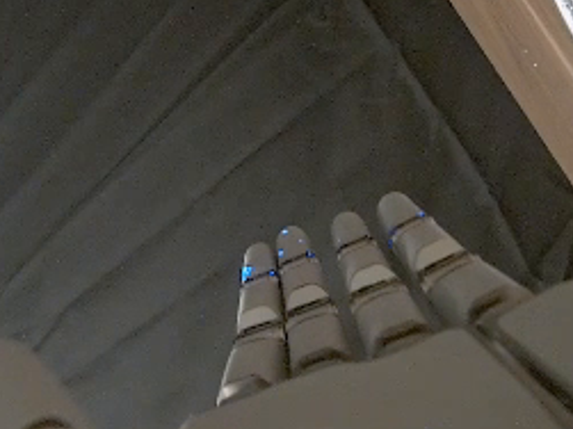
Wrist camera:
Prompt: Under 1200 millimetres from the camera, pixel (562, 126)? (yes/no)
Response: Yes.

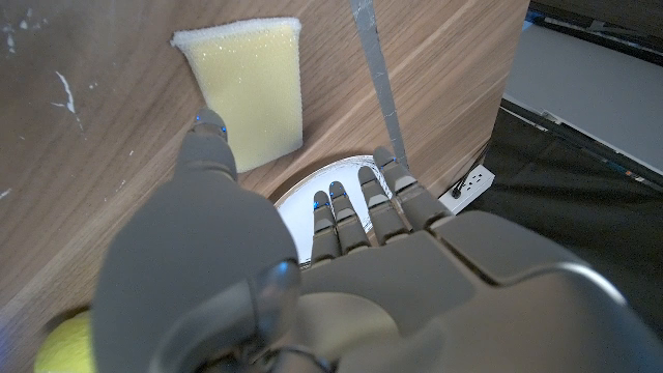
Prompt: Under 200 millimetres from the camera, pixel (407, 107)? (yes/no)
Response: No.

